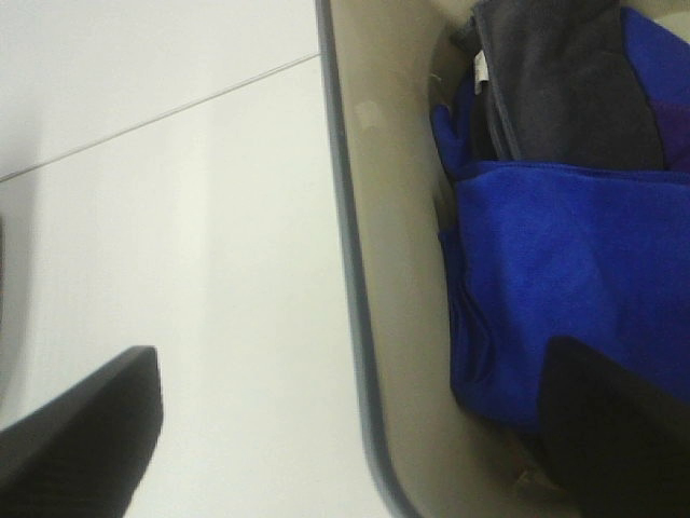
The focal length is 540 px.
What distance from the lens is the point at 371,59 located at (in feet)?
0.97

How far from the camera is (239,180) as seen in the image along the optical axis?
0.50m

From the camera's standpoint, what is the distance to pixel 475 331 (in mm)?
299

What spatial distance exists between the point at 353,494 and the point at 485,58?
306 mm

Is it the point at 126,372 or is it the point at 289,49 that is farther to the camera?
the point at 289,49

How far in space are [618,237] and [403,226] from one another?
120 millimetres

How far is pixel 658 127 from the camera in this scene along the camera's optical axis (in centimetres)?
33.7

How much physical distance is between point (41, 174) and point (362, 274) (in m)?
0.54

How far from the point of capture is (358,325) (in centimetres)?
19.9

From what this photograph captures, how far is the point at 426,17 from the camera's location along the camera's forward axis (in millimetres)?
363

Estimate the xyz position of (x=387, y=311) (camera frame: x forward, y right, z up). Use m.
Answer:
(0.223, 0.018, -0.029)

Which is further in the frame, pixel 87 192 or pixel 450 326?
pixel 87 192

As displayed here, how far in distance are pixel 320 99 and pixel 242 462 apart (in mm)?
313

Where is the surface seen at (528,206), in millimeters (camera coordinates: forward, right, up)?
(302, 102, 19)

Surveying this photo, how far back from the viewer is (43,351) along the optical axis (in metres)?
0.53

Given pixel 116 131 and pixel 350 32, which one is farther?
pixel 116 131

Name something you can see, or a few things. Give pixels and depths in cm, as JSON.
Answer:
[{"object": "dark grey towel", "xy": [560, 86], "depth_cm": 33.4}, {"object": "blue towel", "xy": [560, 270], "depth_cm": 28.9}]

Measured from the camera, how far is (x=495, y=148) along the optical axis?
0.35 meters
